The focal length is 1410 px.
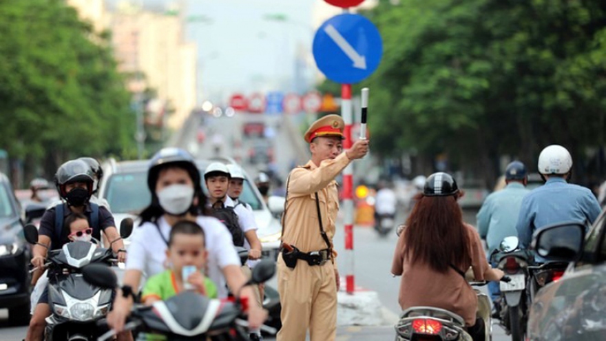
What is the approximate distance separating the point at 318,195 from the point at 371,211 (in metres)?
45.1

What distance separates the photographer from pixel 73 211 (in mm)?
9742

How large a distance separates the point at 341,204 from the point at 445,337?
203ft

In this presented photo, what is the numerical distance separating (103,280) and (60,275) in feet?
9.17

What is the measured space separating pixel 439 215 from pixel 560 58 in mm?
35276

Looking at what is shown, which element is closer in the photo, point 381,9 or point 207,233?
point 207,233

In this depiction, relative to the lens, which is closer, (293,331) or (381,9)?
(293,331)

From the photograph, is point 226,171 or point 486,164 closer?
point 226,171

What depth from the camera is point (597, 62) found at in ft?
127

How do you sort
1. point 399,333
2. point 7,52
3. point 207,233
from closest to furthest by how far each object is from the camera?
point 207,233, point 399,333, point 7,52

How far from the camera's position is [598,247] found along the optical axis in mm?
6461

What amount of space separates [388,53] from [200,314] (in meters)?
44.9

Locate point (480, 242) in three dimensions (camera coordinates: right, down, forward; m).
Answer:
(1.00, 0.41, 8.00)

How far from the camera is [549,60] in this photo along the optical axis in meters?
41.4

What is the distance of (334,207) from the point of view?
30.5 feet

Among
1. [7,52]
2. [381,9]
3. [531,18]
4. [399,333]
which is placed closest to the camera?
[399,333]

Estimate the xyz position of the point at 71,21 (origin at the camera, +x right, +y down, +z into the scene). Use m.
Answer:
(-11.73, -7.53, 71.62)

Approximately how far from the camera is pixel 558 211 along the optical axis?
9781 mm

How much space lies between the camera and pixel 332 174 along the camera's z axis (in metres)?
8.45

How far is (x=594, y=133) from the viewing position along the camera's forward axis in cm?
4409

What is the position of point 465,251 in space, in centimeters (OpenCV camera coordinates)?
(90, 45, 779)

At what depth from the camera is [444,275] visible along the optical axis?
25.4 ft

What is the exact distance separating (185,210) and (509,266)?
3889mm
